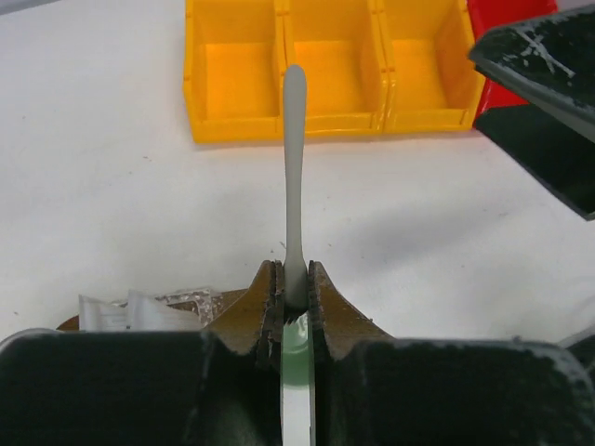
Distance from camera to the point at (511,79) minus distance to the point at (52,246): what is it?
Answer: Approximately -12.2 inches.
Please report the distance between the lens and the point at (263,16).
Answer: Approximately 18.7 inches.
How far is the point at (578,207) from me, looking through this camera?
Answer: Approximately 7.8 inches.
